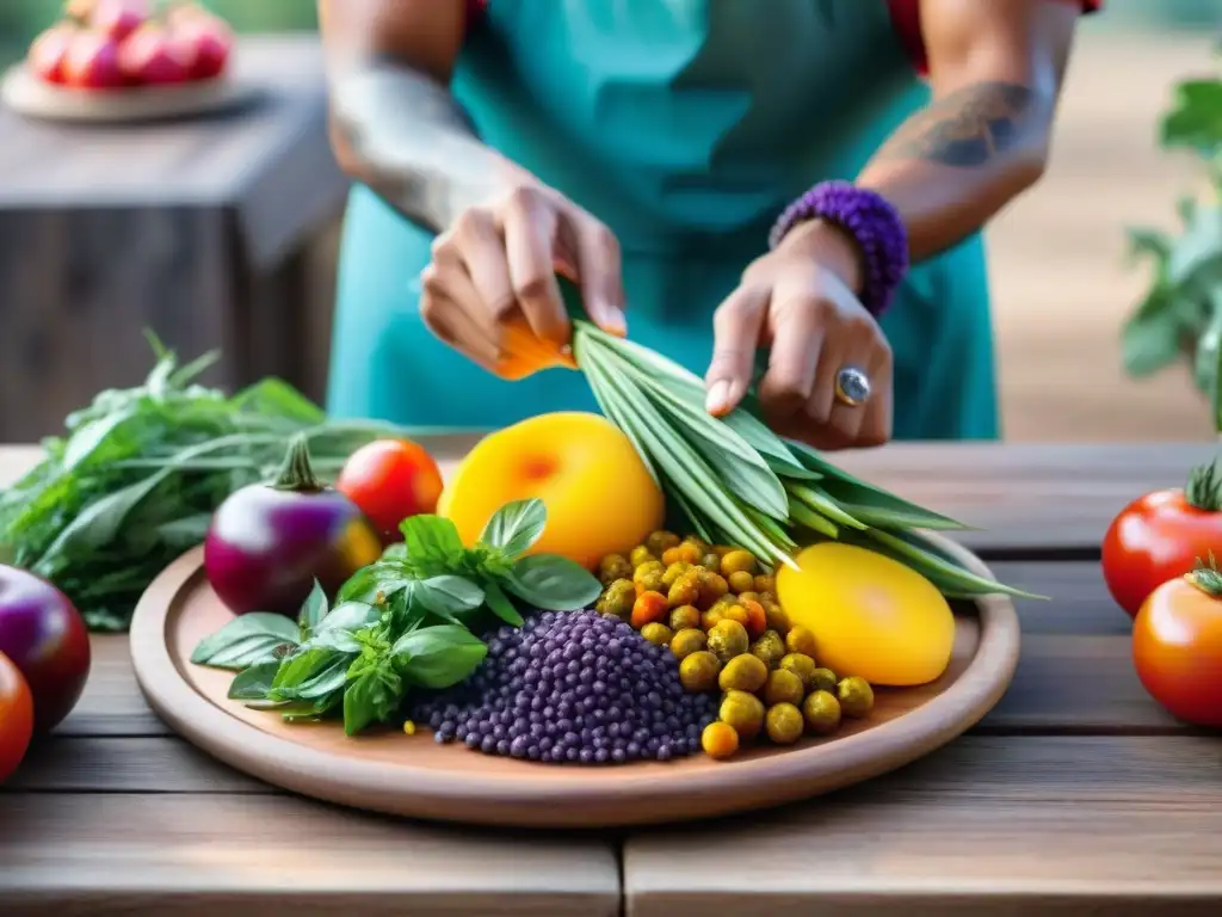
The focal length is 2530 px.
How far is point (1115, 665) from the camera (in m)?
1.301
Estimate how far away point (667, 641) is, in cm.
119.5
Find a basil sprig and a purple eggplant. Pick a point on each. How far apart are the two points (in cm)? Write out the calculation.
Basil sprig: pixel (396, 620), depth ≈ 119.4 cm
Purple eggplant: pixel (287, 541), depth ≈ 127.6 cm
Difference in the image plane ≈ 7.1 cm
Depth difference = 127.6 - 119.4 = 8.2 cm
Straight-line distance = √(difference in the image plane² + depth difference²) = √(7.1² + 8.2²) = 10.8 cm
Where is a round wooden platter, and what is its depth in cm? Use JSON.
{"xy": [541, 783], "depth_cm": 111.9}
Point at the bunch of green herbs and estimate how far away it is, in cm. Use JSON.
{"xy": [753, 469], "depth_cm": 128.6}
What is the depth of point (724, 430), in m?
1.299
